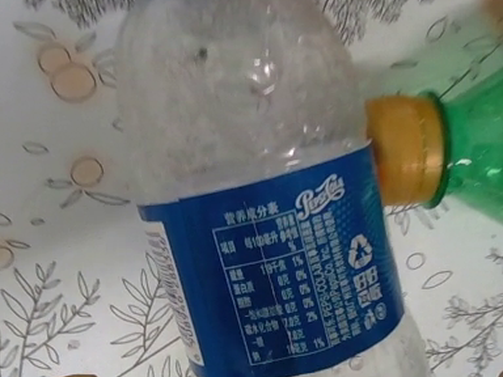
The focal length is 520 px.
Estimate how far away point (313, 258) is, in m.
0.10
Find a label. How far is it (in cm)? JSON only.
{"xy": [277, 267], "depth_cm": 10.1}
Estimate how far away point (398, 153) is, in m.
0.13
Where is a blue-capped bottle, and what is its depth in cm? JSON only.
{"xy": [242, 107], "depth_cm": 10.0}
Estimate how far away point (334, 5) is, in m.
0.15
